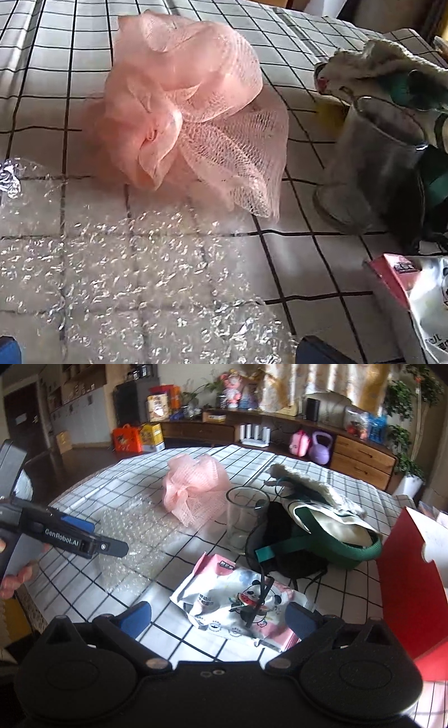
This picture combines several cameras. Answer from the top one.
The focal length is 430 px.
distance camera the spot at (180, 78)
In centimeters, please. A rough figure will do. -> 21 cm
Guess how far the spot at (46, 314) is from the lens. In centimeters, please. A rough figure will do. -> 17 cm
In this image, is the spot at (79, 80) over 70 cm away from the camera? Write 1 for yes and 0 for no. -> 0
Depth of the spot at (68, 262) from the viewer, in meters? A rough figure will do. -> 0.20 m
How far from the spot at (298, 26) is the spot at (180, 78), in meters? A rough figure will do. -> 0.40 m
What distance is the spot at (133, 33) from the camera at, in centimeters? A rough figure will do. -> 22 cm
